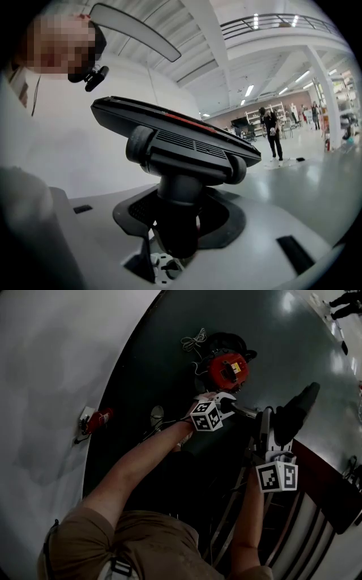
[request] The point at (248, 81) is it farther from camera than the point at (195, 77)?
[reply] yes
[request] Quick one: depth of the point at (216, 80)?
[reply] Estimated at 231 cm.
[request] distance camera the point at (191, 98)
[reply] It's roughly 271 cm from the lens.
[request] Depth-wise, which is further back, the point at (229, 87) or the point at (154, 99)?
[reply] I think the point at (229, 87).
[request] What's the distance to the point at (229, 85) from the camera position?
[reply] The camera is 256 cm from the point at (229, 85).
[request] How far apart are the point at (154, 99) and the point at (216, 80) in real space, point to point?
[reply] Estimated: 235 cm.
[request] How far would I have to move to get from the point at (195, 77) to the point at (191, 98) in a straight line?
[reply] About 95 cm, straight-line.
